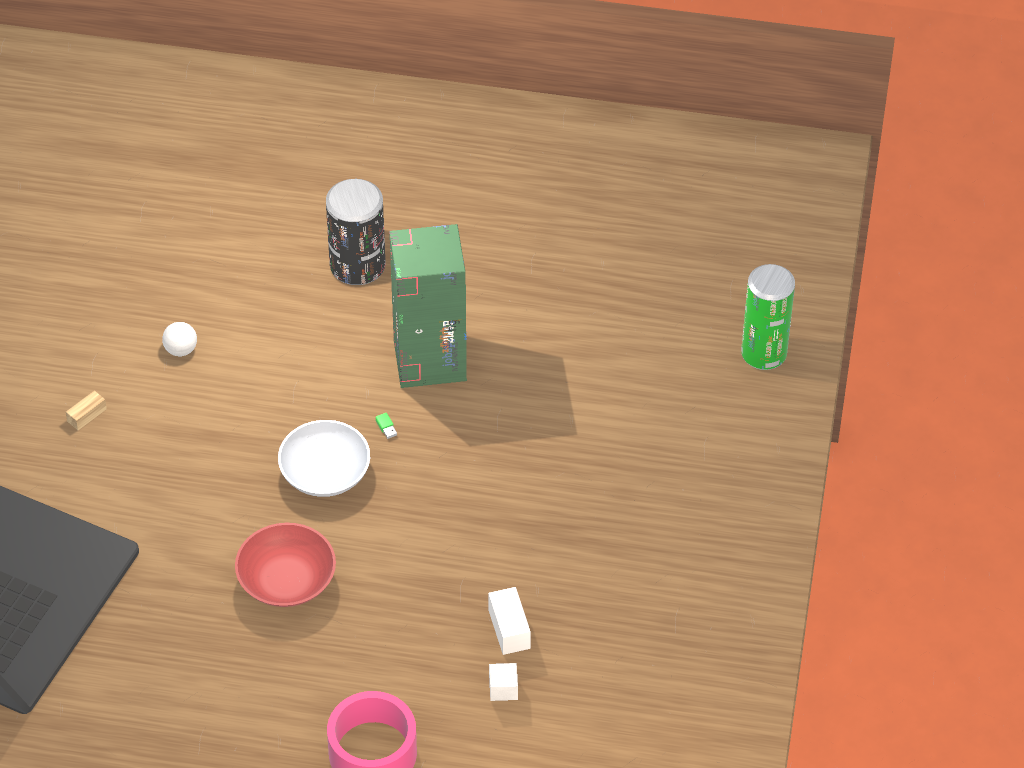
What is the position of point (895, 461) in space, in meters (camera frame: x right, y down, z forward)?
(0.526, 0.106, 4.404)

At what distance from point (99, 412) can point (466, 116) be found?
2.039 ft

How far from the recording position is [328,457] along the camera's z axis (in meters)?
3.621

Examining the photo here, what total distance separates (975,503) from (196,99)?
120.8 cm

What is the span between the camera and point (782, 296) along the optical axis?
3.603 m

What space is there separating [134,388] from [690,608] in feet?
2.286

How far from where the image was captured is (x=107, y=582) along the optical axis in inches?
137.98

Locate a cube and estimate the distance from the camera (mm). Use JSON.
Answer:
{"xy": [503, 681], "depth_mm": 3408}

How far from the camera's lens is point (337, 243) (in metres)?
3.728

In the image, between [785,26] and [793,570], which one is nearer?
[793,570]

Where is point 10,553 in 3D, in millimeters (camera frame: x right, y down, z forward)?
(-551, 186, 3528)

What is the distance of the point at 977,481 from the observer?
4.384 metres

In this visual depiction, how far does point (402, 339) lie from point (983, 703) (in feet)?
3.368

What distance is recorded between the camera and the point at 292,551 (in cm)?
353.9

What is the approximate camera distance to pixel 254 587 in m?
3.504

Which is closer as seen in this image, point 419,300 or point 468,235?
point 419,300

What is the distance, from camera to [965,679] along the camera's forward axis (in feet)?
13.734

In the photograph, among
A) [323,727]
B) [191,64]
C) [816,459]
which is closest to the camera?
[323,727]
